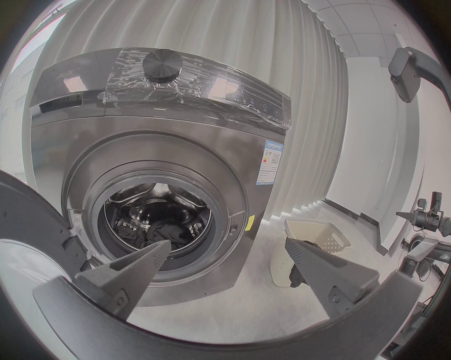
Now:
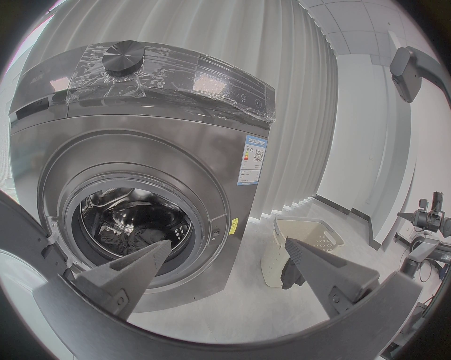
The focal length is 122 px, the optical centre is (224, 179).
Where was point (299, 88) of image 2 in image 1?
[310, 92]
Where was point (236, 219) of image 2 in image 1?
[252, 216]
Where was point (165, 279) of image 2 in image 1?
[182, 272]
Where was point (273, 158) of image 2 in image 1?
[285, 161]
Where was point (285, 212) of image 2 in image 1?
[294, 215]
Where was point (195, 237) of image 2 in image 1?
[215, 231]
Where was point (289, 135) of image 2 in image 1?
[300, 138]
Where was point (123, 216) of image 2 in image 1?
[139, 212]
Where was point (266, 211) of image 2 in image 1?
[276, 213]
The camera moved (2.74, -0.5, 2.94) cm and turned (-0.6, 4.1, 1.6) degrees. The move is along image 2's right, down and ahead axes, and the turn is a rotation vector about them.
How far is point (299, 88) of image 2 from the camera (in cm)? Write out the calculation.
Match in image 1: (310, 92)
Lens distortion: too large to triangulate
Depth ≈ 80.6 cm
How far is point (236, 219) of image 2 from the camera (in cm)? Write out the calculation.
Match in image 1: (252, 216)
Lens distortion: small
Corrected for the turn = (252, 216) rotated by (0.6, -4.1, -1.6) degrees = (244, 213)
Shift in x = 244 − 236 = 8 px, too small to triangulate
Depth ≈ 30.7 cm
